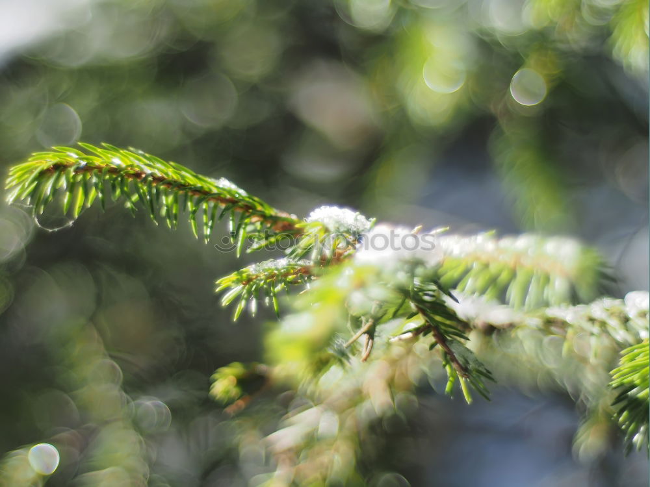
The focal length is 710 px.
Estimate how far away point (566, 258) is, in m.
0.216
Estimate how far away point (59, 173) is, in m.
0.185
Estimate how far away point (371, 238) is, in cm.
18.9
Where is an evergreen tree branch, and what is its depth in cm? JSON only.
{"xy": [142, 189], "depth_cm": 19.2}
